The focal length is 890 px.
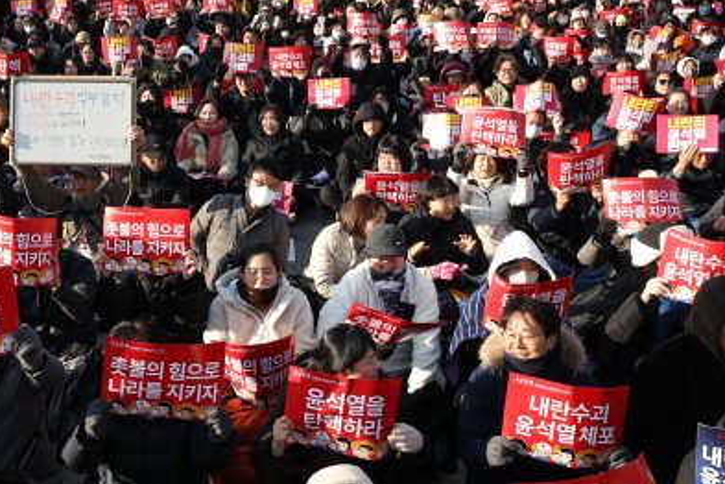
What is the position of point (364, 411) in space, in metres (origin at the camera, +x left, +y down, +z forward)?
(0.00, 0.63, 3.47)

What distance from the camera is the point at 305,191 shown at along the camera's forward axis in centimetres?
867

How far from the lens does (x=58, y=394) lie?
402 centimetres

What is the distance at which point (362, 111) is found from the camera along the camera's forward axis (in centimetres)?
782

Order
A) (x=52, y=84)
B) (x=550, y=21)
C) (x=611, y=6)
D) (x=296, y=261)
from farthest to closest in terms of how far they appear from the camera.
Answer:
(x=611, y=6)
(x=550, y=21)
(x=296, y=261)
(x=52, y=84)

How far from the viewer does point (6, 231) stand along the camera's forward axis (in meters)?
4.28

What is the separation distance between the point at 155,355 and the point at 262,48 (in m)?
8.87

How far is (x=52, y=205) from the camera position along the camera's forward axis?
5890 millimetres

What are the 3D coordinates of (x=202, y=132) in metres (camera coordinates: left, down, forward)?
(1.44, -0.99, 7.86)

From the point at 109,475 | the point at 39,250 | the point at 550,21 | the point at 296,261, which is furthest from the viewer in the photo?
the point at 550,21

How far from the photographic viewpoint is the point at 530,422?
3.52 meters

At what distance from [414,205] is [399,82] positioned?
5.22 m

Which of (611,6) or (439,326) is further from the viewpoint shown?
(611,6)

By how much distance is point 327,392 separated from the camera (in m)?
3.45

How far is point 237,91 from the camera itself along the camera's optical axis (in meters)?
9.43

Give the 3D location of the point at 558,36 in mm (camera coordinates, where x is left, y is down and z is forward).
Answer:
(-2405, -2578, 11402)

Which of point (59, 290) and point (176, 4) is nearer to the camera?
point (59, 290)

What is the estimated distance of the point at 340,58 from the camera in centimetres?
1040

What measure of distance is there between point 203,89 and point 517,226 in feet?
15.3

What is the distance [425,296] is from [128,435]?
1785mm

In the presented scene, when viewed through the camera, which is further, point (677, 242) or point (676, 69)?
point (676, 69)

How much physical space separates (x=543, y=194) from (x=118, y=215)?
3437 mm

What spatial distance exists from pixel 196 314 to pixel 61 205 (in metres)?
1.51
